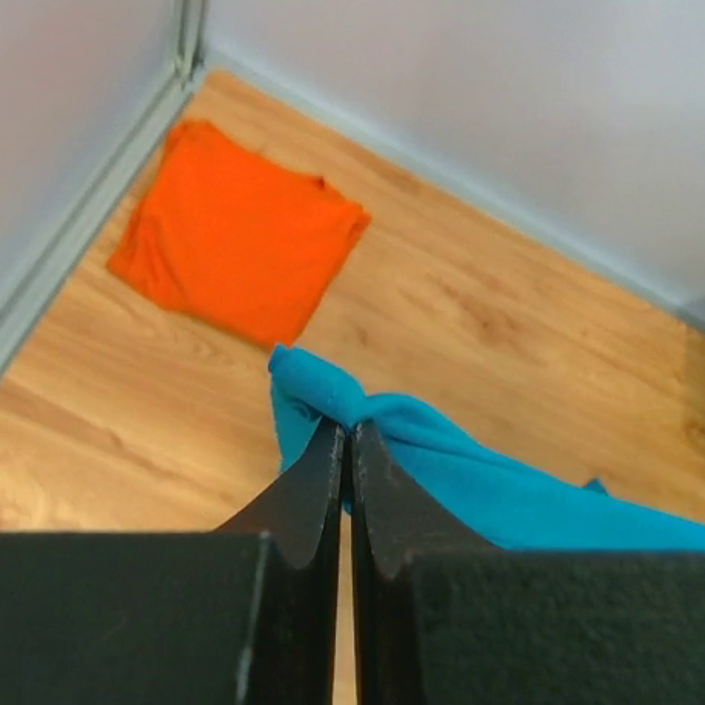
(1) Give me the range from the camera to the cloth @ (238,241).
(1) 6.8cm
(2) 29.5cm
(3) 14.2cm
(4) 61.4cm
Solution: 4
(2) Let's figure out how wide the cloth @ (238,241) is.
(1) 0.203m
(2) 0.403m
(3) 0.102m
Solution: 1
